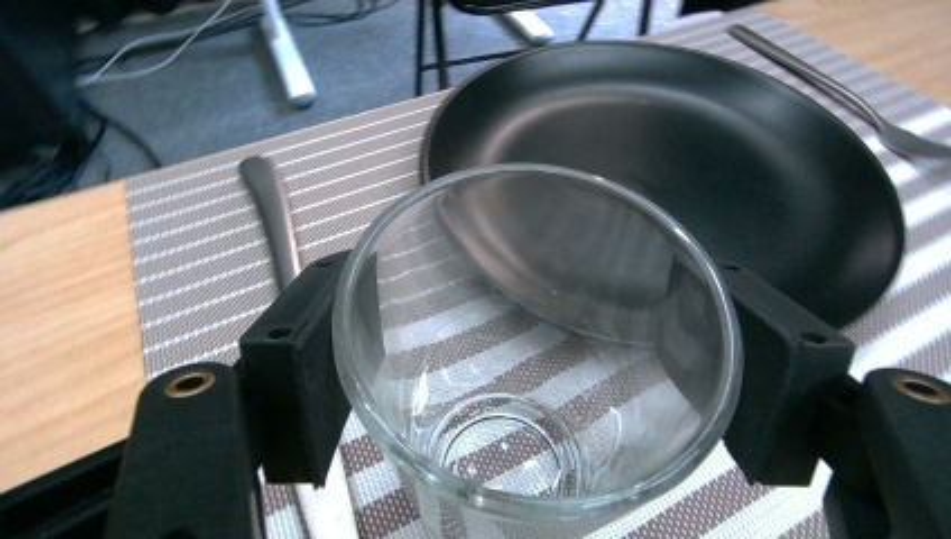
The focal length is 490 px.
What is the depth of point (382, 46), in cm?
149.4
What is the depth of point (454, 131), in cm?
24.6
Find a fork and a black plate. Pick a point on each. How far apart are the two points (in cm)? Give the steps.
Fork: at (898, 138), depth ≈ 27.3 cm
Black plate: at (718, 144), depth ≈ 25.6 cm
Offset across the image ≈ 11.1 cm
Depth offset = 27.3 - 25.6 = 1.7 cm
Distance = sqrt(offset across the image^2 + depth offset^2) = sqrt(11.1^2 + 1.7^2) = 11.2 cm
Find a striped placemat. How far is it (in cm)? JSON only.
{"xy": [202, 259], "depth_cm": 22.6}
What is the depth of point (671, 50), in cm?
27.5
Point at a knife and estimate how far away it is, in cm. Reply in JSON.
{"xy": [274, 212], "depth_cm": 23.6}
